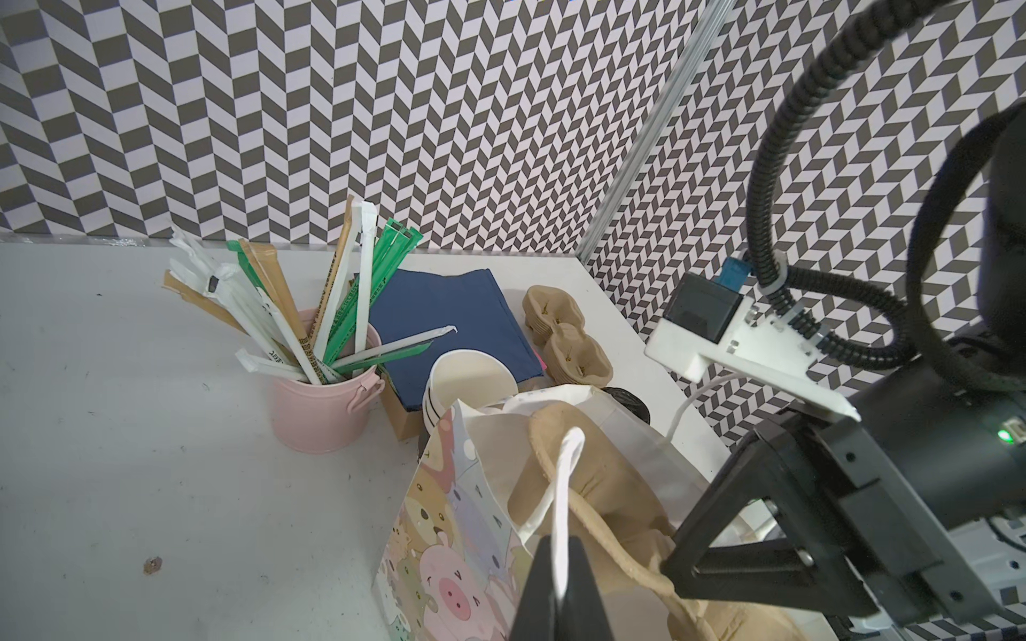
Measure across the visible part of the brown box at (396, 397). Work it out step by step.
Actual size ≈ 8.1 cm
Endpoints: (386, 373), (414, 437)
Size in the image = √((414 - 386)² + (437 - 373)²) = 70 px
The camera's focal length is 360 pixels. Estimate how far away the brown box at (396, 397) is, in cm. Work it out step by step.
Distance = focal length × actual size / size in the image = 360 × 8.1 / 70 = 41.7 cm
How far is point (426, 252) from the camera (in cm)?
71.4
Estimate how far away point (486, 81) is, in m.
0.563
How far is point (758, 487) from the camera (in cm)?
15.8
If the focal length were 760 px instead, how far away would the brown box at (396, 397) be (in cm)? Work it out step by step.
Distance = focal length × actual size / size in the image = 760 × 8.1 / 70 = 87.9 cm
